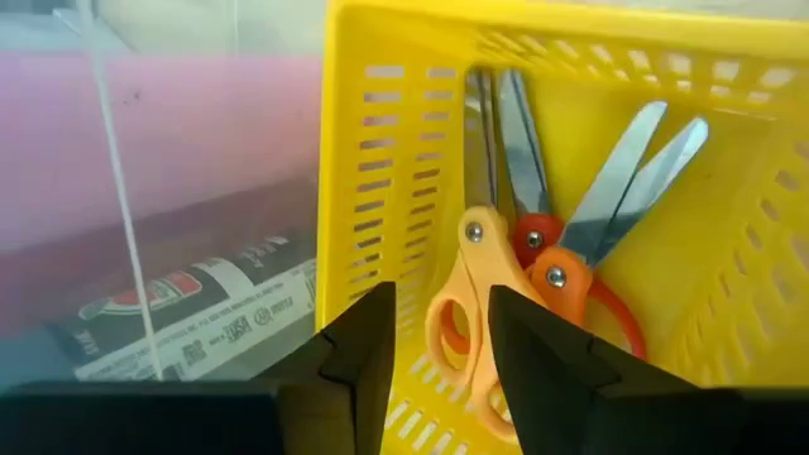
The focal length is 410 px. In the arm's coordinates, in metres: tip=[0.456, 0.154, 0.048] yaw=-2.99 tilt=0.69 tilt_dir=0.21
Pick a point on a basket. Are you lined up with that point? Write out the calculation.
Basket: pixel (378, 151)
Spot straight below the gripper: (491, 264)
Error right in the picture ≈ -0.034 m
Error up in the picture ≈ 0.033 m
Picture right, in the arm's axes = (cos(yaw), sin(yaw)) = (cos(-2.99), sin(-2.99)) = (-0.989, -0.151)
Picture up, in the arm's axes = (-sin(yaw), cos(yaw)) = (0.151, -0.989)
Move = error right · picture right + error up · picture up = -0.034 · (-0.989, -0.151) + 0.033 · (0.151, -0.989) = (0.039, -0.028) m
Target = tip + move = (0.456, 0.154) + (0.039, -0.028) = (0.495, 0.126) m
Length of the move = √(0.039² + (-0.028)²) = 0.048 m
Lined up (within 0.02 m)? 0.048 ≥ 0.02, so no
